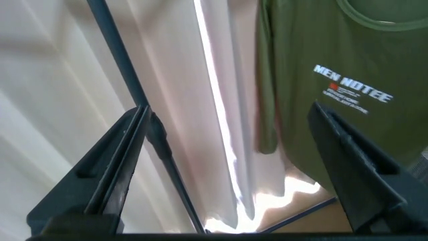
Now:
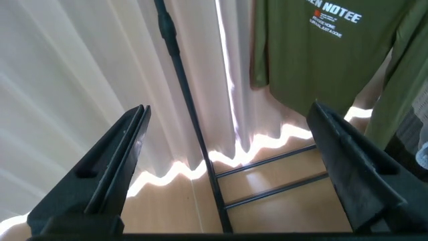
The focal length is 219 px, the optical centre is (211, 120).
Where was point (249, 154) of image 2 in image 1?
[254, 222]
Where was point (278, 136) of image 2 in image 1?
[283, 193]
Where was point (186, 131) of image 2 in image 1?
[182, 209]
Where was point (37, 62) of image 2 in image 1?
out of view
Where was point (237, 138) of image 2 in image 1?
[240, 204]
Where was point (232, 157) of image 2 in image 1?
[234, 226]
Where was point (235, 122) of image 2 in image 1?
[238, 191]
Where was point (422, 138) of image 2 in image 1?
out of view
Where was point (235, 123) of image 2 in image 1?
[237, 192]
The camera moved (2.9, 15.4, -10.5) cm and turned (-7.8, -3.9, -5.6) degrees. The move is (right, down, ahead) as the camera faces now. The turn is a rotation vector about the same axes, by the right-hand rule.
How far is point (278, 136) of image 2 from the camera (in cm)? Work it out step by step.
Same point in image 1: (283, 193)
Lens distortion: small
With the camera's turn undone = (283, 193) rotated by (7.8, 3.9, 5.6) degrees = (291, 170)
Shift in y = 170 - 136 = 34 px
Pixels from centre = 170 - 120 = 50 px
Depth = (focal length * move down - pixels from centre * move ahead) / shift = (219 * 15.4 - 50 * (-10.5)) / 34 = (3372.6 - (-525)) / 34 = 3897.6 / 34 = 114.6 cm
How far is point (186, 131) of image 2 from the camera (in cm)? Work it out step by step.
Same point in image 1: (182, 209)
Lens distortion: small
With the camera's turn undone = (182, 209) rotated by (7.8, 3.9, 5.6) degrees = (191, 173)
Shift in y = 173 - 131 = 42 px
Pixels from centre = 173 - 120 = 53 px
Depth = (focal length * move down - pixels from centre * move ahead) / shift = (219 * 15.4 - 53 * (-10.5)) / 42 = (3372.6 - (-556.5)) / 42 = 3929.1 / 42 = 93.5 cm
